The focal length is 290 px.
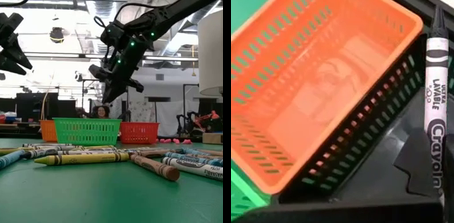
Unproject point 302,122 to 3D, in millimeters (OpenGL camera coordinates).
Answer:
(-32, -9, -259)

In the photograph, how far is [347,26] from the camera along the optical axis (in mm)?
275

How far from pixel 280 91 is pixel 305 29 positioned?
2.37 inches

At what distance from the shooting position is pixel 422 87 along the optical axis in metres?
0.233

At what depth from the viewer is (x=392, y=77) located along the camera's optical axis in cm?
20.2

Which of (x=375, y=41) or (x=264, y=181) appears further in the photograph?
(x=375, y=41)

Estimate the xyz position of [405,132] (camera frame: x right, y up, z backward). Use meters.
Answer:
(0.051, -0.017, -0.226)

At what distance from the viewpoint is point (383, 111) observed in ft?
0.714

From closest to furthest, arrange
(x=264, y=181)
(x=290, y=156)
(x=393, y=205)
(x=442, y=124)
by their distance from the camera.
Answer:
(x=393, y=205), (x=442, y=124), (x=264, y=181), (x=290, y=156)

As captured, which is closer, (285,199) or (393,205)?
(393,205)

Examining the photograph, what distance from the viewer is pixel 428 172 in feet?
0.235

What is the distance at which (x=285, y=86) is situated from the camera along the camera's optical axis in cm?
27.8

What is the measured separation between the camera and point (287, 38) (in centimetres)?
26.4

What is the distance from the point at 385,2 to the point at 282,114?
0.431 feet

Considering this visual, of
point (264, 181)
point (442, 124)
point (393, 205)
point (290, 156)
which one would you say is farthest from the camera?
point (290, 156)

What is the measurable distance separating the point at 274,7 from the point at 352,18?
6.6 centimetres

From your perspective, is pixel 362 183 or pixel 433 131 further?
pixel 362 183

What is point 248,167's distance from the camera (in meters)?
0.198

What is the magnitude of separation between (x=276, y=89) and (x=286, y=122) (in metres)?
0.034

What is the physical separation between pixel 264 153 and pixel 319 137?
0.186 ft

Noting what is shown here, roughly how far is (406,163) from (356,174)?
0.514ft

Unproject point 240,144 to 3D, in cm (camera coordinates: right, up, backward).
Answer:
(-6.7, -2.2, -21.7)

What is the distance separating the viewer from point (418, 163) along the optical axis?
7.7cm
